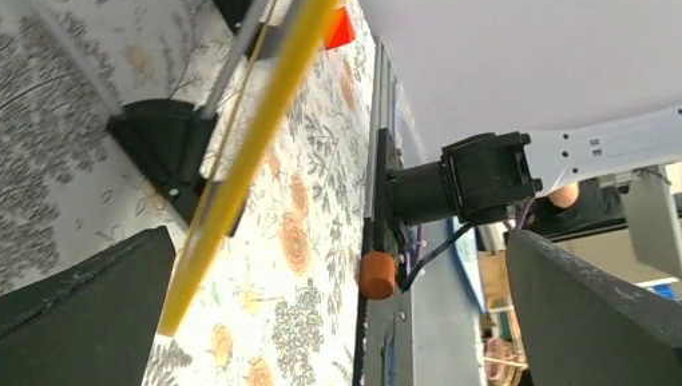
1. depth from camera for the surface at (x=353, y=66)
approx. 65.1 cm
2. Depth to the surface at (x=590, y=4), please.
approx. 79.6 cm
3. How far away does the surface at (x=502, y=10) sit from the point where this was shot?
approx. 80.9 cm
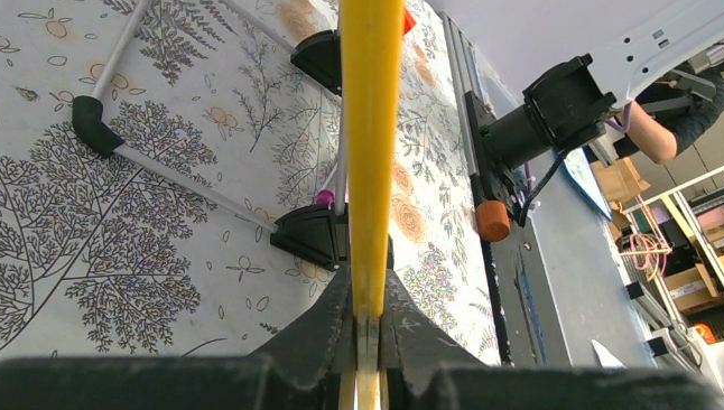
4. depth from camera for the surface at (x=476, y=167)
approx. 53.5 cm
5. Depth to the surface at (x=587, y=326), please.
approx. 57.7 cm
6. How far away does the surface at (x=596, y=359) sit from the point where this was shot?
approx. 54.3 cm
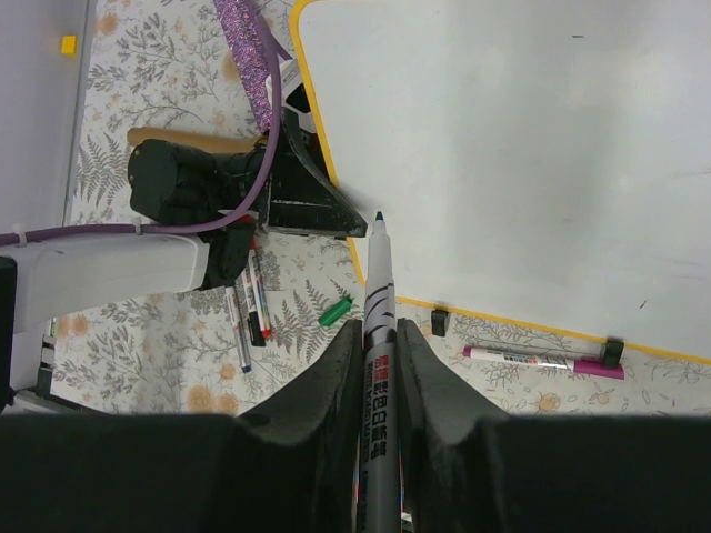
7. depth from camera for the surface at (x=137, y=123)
approx. 63.8 cm
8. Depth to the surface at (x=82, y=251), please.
approx. 35.9 cm
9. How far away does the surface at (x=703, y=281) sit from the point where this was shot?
approx. 31.4 cm
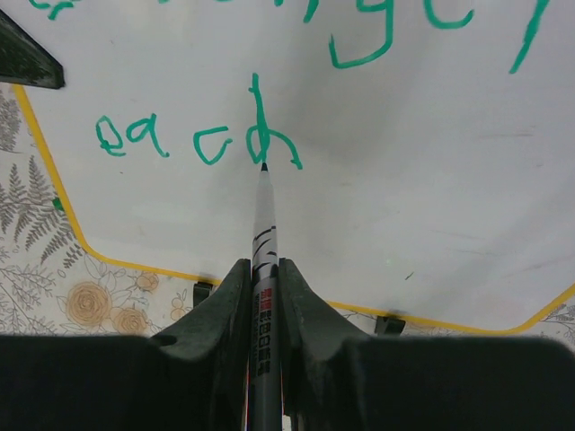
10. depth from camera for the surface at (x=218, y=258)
approx. 28.7 cm
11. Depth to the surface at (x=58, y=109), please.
approx. 20.5 cm
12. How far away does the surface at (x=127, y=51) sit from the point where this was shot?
approx. 17.9 cm
